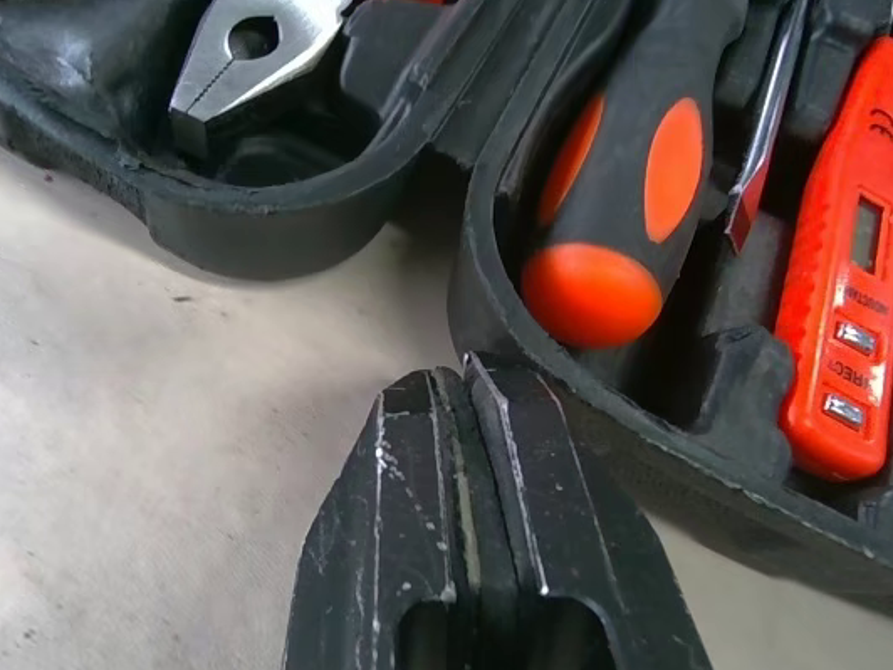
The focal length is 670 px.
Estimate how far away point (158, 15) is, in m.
0.105
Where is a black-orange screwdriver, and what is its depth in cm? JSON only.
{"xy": [618, 217], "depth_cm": 10.0}
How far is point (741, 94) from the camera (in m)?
0.127
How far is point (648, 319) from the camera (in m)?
0.103
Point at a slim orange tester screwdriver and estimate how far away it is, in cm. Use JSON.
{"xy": [841, 301], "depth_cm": 10.9}
